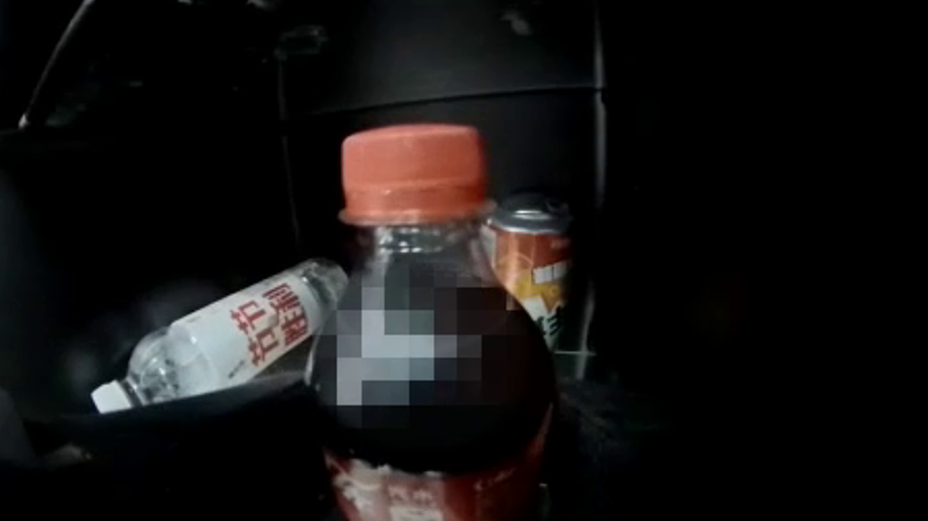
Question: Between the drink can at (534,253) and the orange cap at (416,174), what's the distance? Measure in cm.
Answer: 16.7cm

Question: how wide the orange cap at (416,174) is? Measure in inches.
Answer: 0.8in

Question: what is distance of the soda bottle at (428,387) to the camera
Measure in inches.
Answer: 2.4in

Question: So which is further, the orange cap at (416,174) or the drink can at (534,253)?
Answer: the drink can

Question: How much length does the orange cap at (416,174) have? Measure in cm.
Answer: 3.1cm

